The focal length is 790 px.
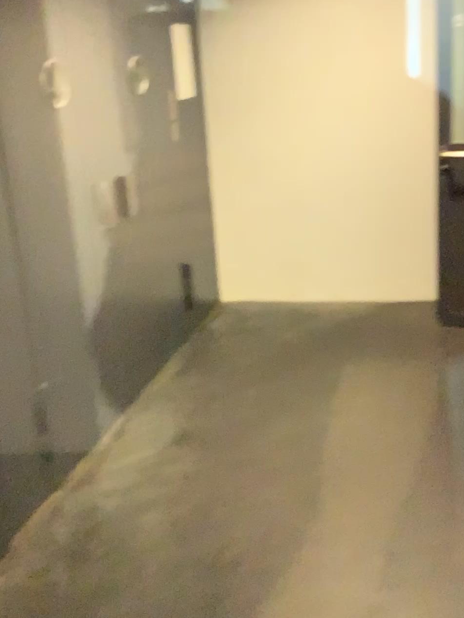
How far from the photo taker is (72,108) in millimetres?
3354

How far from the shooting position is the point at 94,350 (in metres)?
3.56

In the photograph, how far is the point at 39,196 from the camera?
3.10m

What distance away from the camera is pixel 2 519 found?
112 inches

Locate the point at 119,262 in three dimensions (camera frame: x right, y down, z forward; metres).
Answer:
(-0.55, -0.23, 3.89)

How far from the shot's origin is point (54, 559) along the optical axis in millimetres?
2746

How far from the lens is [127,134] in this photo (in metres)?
4.09

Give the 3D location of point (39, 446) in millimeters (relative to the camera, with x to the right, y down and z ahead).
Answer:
(-766, 543, 3168)

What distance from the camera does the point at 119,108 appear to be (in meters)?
3.94

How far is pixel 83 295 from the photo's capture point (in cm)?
343

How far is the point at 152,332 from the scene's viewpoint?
426cm
